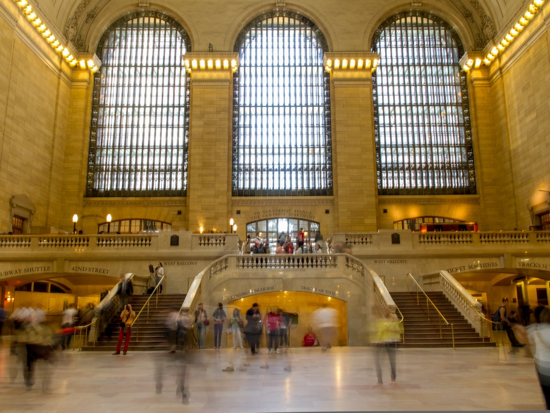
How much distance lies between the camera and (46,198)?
93.0 ft

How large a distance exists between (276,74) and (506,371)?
2550cm

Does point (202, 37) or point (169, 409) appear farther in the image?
point (202, 37)

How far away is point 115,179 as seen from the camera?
30.7 metres

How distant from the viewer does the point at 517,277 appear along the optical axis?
79.9 ft

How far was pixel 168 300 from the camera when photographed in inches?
729

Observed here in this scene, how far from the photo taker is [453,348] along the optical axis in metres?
14.6

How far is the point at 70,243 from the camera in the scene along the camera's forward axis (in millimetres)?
21353

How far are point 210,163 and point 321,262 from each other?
13.3 meters

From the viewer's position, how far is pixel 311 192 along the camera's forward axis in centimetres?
3022

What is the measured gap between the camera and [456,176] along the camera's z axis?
30.5 m

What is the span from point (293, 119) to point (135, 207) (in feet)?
37.4

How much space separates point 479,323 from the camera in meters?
15.5

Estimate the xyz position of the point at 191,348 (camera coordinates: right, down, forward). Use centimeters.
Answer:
(-140, 237, 813)

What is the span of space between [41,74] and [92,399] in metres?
25.0

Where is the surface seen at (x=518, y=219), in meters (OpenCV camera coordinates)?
(14.10, 0.73, 27.79)

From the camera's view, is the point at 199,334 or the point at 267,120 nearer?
the point at 199,334

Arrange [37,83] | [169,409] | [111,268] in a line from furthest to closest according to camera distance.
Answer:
[37,83]
[111,268]
[169,409]

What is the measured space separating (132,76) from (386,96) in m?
16.7

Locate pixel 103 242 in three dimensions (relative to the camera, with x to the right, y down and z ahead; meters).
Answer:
(-7.53, 1.57, 21.49)

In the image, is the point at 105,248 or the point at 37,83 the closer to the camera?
the point at 105,248

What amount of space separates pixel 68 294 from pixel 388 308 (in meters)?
20.9

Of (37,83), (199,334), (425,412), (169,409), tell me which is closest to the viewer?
(425,412)
